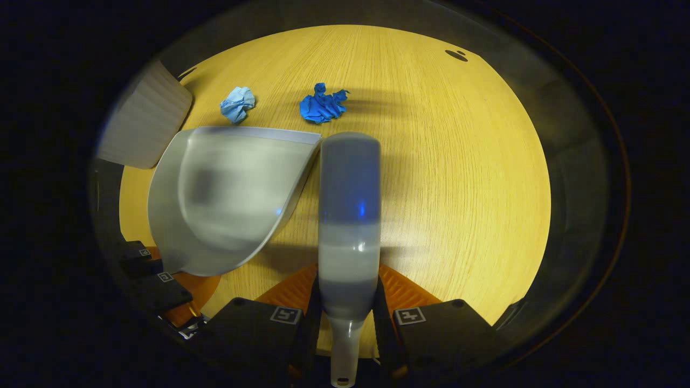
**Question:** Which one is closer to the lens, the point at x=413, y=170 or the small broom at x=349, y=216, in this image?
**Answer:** The small broom at x=349, y=216 is closer to the camera.

